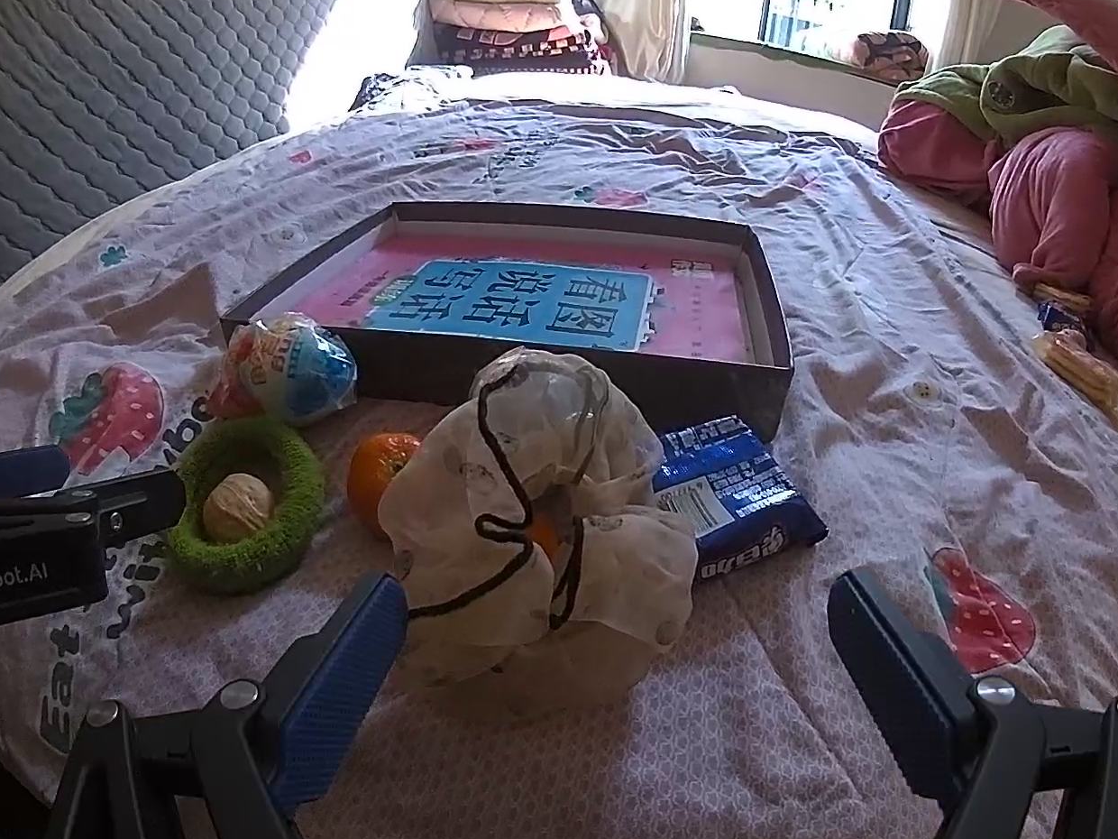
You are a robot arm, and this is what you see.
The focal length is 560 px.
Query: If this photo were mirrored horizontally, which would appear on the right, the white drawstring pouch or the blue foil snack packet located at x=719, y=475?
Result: the white drawstring pouch
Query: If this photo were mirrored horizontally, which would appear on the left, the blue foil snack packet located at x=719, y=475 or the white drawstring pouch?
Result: the blue foil snack packet
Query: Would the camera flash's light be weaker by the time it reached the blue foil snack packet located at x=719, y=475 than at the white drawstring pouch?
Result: yes
